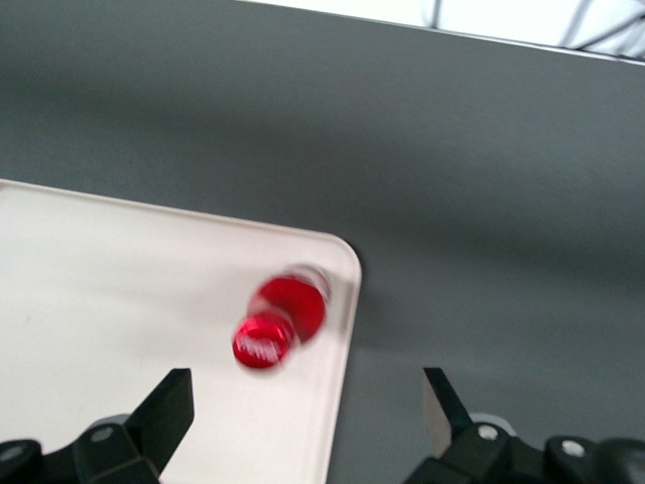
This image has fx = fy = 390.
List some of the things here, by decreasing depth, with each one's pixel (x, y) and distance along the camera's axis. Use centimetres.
1. white tray: [101, 297], 36.9 cm
2. red bottle: [288, 310], 25.3 cm

